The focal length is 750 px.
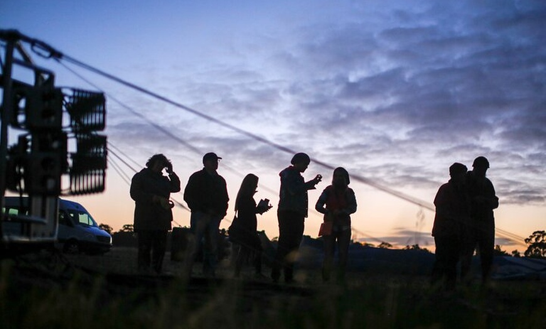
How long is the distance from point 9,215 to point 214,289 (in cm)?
214

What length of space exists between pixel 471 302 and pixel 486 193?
4096mm

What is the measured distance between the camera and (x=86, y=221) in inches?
984

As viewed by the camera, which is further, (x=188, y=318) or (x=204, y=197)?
(x=204, y=197)

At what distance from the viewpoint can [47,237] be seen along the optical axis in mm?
6934

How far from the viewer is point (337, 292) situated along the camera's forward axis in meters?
5.71

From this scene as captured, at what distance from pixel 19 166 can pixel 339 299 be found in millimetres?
3081

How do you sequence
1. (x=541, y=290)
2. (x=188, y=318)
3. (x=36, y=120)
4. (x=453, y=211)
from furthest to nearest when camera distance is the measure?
1. (x=453, y=211)
2. (x=541, y=290)
3. (x=36, y=120)
4. (x=188, y=318)

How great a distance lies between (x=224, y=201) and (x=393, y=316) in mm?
5830

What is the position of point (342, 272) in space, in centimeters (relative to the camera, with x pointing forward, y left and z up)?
(739, -69, -106)

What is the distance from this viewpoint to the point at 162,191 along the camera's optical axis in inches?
420

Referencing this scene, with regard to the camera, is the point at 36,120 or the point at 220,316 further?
the point at 36,120

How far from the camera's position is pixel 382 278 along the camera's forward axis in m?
7.79

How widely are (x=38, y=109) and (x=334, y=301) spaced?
10.5 ft

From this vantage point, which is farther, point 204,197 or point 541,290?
point 204,197

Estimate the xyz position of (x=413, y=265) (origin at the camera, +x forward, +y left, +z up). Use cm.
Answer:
(757, -141, -102)

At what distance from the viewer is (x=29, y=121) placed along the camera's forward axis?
6.54 meters

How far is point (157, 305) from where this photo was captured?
16.4 ft

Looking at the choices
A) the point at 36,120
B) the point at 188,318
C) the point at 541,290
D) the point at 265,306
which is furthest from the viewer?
the point at 541,290

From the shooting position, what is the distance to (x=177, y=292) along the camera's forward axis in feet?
15.8

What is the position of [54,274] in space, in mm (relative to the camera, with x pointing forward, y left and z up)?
(6000, 1740, -879)

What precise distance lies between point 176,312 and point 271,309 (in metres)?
1.14

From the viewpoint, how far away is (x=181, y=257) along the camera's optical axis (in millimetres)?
14922
